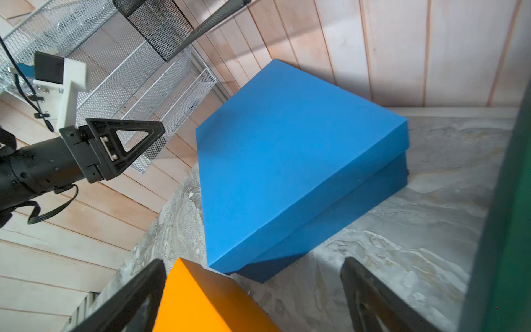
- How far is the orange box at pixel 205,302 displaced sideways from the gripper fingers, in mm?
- About 52mm left, I think.
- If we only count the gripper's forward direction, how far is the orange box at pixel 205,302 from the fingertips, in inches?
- 1.9in from the fingertips.
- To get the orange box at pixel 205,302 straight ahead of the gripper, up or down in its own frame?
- Go down.
